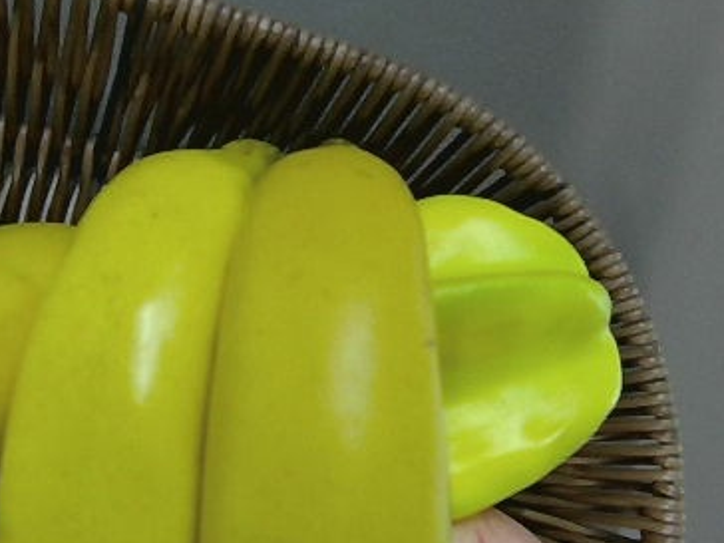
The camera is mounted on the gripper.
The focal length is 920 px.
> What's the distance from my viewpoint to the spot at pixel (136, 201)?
About 153 mm.
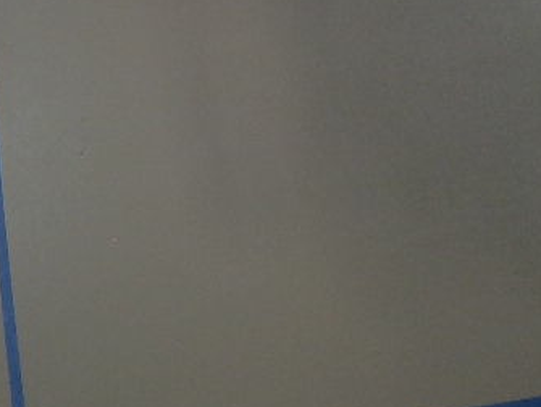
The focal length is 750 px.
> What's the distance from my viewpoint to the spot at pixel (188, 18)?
About 428 mm.
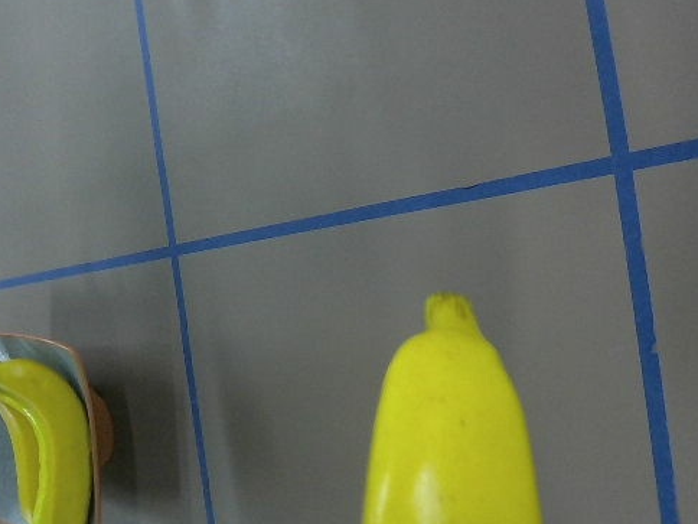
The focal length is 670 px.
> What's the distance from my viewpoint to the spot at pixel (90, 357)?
About 716 mm.
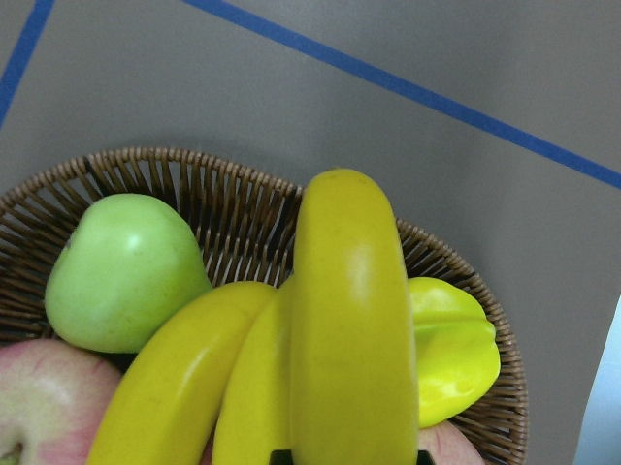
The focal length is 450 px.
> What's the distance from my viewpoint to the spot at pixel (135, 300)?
About 193 mm.
